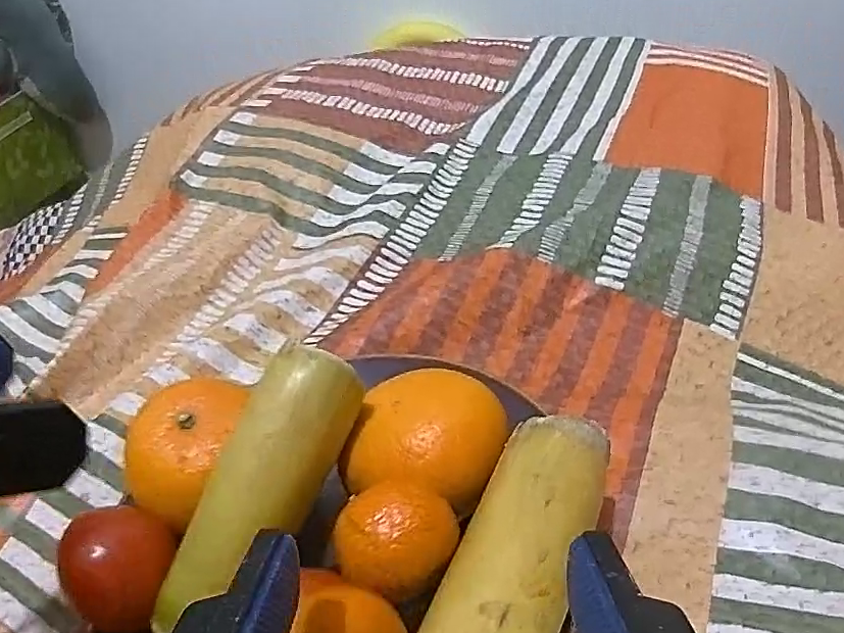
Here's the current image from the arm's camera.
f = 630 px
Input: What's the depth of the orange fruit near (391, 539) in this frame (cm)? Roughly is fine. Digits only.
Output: 17
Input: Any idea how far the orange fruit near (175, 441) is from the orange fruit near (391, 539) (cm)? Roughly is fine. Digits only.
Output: 10
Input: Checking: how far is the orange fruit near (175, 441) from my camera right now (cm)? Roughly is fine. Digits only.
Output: 22
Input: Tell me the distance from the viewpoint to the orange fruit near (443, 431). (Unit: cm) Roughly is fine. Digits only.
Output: 21
